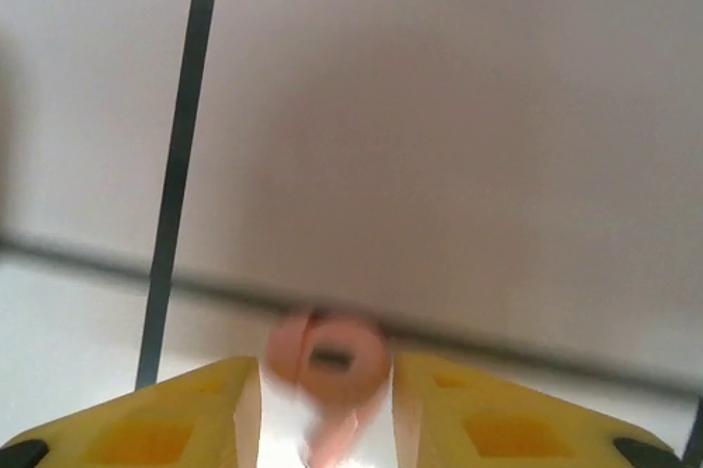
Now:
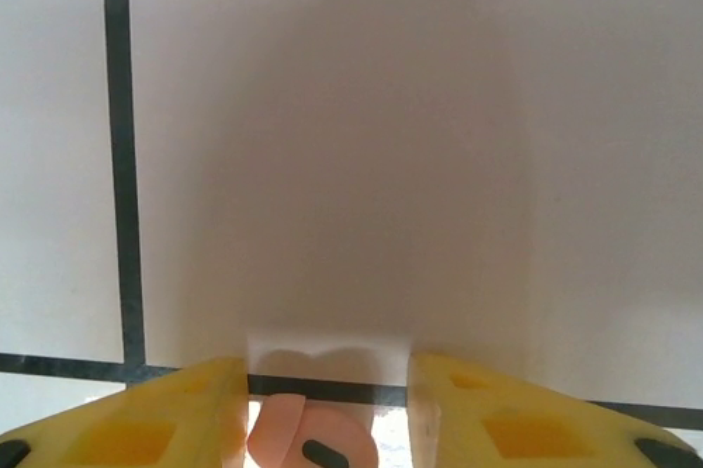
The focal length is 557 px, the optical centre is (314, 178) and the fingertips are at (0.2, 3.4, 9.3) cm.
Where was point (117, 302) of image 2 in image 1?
[155, 219]
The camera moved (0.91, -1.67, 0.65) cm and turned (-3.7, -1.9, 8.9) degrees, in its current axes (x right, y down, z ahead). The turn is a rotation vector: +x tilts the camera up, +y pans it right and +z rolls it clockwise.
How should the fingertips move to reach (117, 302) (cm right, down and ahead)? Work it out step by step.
Match in image 1: (155, 219)
Lens distortion: small
Corrected for the turn = (155, 219) rotated by (3.7, 1.9, -8.9) degrees = (181, 205)
Shift in y = 205 − 302 = -97 px
Pixels from centre = 205 − 178 = 27 px
Depth = (focal length × move down − pixels from centre × move ahead) ÷ shift = (557 × (-1.67) − 27 × 0.65) ÷ (-97) = (-930.19 − 17.55) ÷ (-97) = -947.74 ÷ (-97) = 9.8 cm
Right of the camera = (x − centre x) × depth ÷ focal length = (117 − 314) × 9.8 ÷ 557 = -3.5 cm
Down from the camera = (y − centre y) × depth ÷ focal length = (302 − 178) × 9.8 ÷ 557 = 2.2 cm
Offset = (right, down, depth) − fingertips = (-3.5, 2.2, 9.8) − (0.2, 3.4, 9.3) = (-3.7, -1.2, 0.5) cm
Between the fingers? maybe
